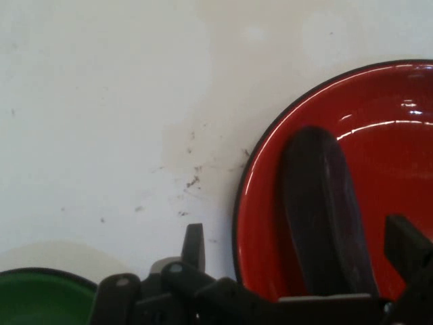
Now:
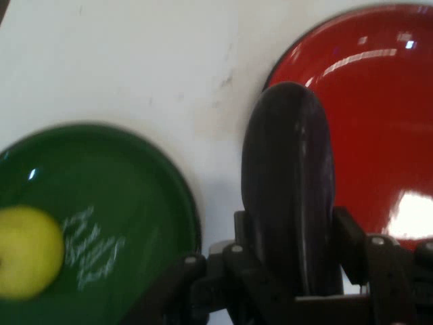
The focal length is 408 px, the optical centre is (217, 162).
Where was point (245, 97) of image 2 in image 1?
[217, 203]
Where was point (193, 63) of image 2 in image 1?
[149, 166]
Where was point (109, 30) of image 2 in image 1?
[46, 138]
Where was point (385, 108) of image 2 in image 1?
[392, 199]
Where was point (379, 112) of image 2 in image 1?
[385, 206]
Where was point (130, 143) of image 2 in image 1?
[77, 292]
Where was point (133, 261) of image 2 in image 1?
out of view
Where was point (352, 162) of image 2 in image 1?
hidden
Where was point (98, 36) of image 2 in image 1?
[34, 147]
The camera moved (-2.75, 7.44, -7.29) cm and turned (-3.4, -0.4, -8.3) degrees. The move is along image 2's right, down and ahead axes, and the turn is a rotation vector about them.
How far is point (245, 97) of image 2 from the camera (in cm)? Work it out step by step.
In image 1: (217, 203)
Lens distortion: small
With the camera's turn undone = (217, 203) rotated by (3.4, 0.4, 8.3) degrees = (216, 179)
Shift in y = 179 - 97 = 82 px
Pixels from centre = 179 - 162 = 17 px
Depth = (focal length * move down - pixels from centre * move ahead) / shift = (408 * 7.44 - 17 * (-7.29)) / 82 = (3035.52 - (-123.93)) / 82 = 3159.45 / 82 = 38.5 cm
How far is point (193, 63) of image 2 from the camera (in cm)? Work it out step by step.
In image 1: (149, 166)
Lens distortion: small
With the camera's turn undone = (149, 166) rotated by (3.4, 0.4, 8.3) degrees = (154, 132)
Shift in y = 132 - 63 = 69 px
Pixels from centre = 132 - 162 = -30 px
Depth = (focal length * move down - pixels from centre * move ahead) / shift = (408 * 7.44 - (-30) * (-7.29)) / 69 = (3035.52 - 218.7) / 69 = 2816.82 / 69 = 40.8 cm
